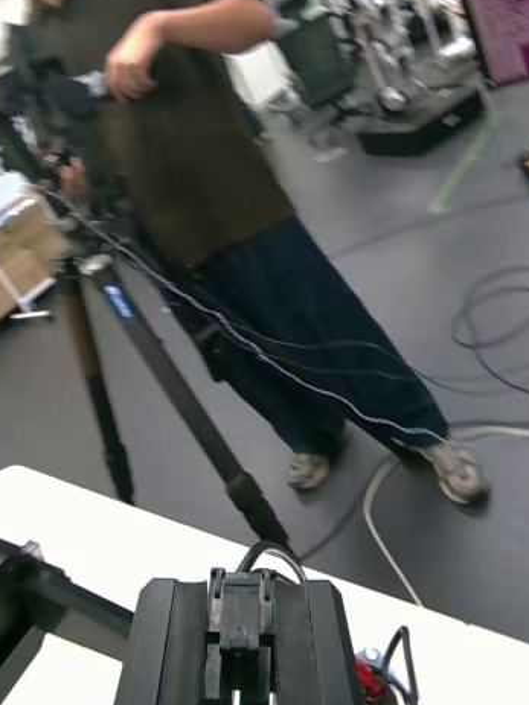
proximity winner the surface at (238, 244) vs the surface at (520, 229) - The surface at (238, 244).
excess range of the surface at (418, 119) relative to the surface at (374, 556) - 1.99 m.
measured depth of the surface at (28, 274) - 4.50 m.
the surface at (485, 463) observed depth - 1.57 m.
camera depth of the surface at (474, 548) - 1.40 m.
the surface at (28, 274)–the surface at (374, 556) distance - 3.80 m.
